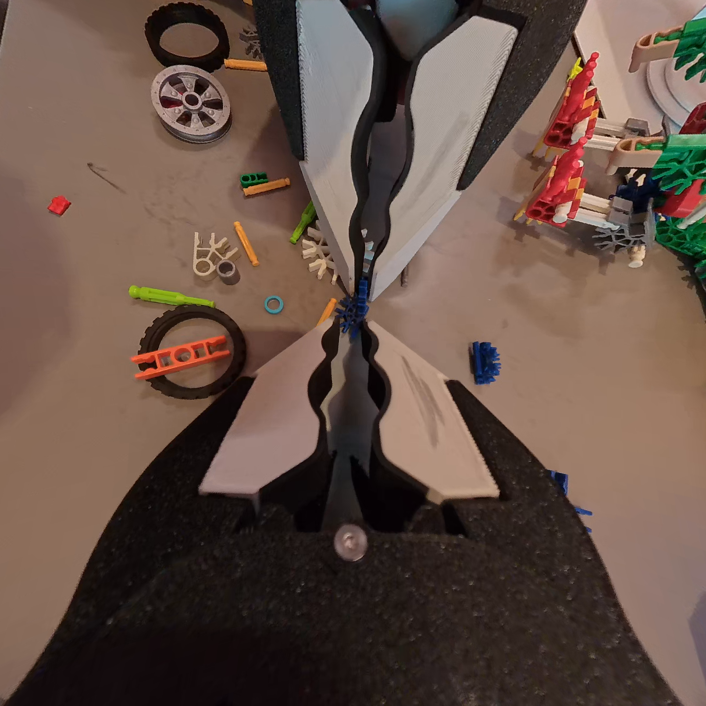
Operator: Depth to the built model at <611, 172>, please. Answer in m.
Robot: Approximately 0.130m.
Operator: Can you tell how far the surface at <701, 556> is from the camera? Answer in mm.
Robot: Approximately 154mm.
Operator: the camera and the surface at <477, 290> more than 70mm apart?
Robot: Yes.
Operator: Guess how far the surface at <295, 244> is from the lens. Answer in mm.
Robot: Approximately 160mm.
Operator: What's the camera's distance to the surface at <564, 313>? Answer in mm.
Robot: Approximately 174mm.
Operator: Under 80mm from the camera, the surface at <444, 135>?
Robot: No.
